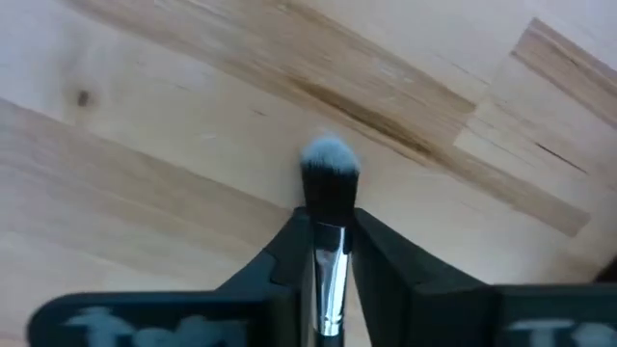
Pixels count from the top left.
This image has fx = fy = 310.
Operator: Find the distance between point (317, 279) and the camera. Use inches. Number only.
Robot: 4.0
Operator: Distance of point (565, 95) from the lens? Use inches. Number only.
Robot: 3.9
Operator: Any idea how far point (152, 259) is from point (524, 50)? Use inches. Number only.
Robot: 5.5
